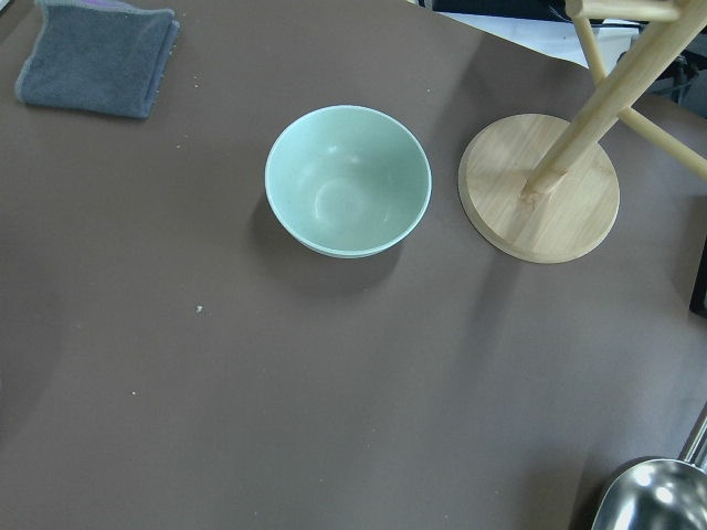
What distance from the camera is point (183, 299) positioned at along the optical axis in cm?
43.0

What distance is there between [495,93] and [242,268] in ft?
1.00

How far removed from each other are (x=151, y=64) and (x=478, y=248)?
0.35 meters

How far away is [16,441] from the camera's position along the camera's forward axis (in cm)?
38.9

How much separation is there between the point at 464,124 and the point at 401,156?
0.10m

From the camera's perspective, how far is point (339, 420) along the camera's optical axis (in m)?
0.41

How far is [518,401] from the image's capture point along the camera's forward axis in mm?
420

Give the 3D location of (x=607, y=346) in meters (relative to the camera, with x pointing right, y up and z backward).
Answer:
(0.217, -0.071, -0.439)

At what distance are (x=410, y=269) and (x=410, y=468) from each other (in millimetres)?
163

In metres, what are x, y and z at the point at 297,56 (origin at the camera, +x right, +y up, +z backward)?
(-0.057, 0.207, -0.513)

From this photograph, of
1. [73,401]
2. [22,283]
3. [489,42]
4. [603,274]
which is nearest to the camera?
[73,401]

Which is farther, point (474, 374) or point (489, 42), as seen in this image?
point (489, 42)

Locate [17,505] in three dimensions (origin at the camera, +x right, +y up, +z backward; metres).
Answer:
(-0.250, -0.179, -0.375)

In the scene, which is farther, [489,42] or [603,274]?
[489,42]

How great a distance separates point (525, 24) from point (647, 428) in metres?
0.52

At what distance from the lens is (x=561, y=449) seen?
41.0cm

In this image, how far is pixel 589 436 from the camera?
0.41 m

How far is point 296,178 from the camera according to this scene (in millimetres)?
443

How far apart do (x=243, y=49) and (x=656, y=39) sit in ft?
1.22

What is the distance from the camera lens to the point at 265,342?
16.65 inches

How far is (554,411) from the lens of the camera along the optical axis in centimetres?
41.9

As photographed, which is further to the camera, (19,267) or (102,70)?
(102,70)

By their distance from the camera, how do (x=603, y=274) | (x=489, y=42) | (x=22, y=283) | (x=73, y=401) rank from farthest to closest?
(x=489, y=42) → (x=603, y=274) → (x=22, y=283) → (x=73, y=401)
